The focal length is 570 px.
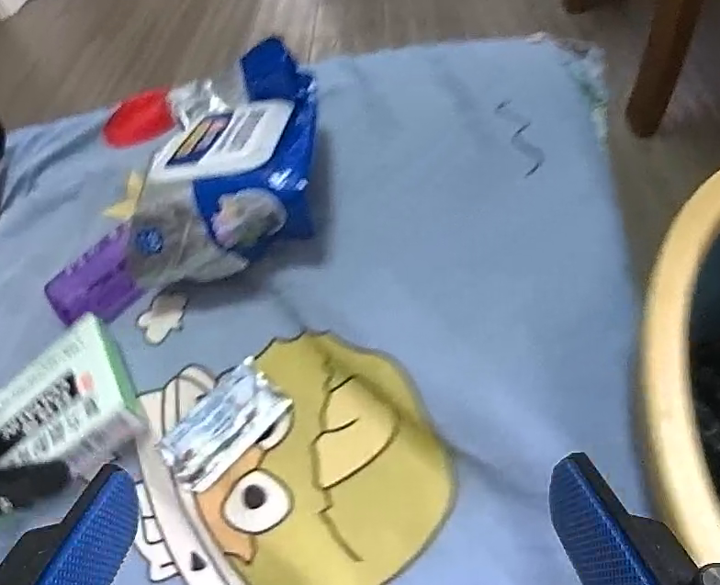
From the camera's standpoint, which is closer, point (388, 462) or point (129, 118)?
point (388, 462)

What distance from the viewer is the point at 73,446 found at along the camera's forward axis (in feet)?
0.682

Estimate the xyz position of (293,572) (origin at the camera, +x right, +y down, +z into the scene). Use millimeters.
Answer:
(-24, 102, 188)

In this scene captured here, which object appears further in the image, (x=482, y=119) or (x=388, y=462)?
(x=482, y=119)

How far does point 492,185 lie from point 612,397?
0.121 m

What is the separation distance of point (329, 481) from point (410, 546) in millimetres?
42

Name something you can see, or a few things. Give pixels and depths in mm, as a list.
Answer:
- crumpled foil wrapper (220, 431): 231 mm
- blue-and-white wipes pack (235, 167): 247 mm
- cloth (437, 150): 291 mm
- purple packet (96, 279): 275 mm
- yellow-rimmed bin (666, 297): 186 mm
- red lid (139, 118): 371 mm

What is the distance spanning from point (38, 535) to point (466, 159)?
0.256 meters

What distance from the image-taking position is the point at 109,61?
1.025 m

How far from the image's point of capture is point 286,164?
24.5 cm

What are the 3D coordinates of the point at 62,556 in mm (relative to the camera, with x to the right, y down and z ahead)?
(-48, 43, 75)

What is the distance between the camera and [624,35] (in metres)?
0.715

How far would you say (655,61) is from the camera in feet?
1.690

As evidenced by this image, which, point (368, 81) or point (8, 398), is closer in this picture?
point (8, 398)

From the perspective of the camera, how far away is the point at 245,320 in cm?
26.2

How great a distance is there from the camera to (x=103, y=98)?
934 mm

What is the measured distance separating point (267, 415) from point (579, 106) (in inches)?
9.41

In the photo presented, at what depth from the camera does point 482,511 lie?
18.8cm
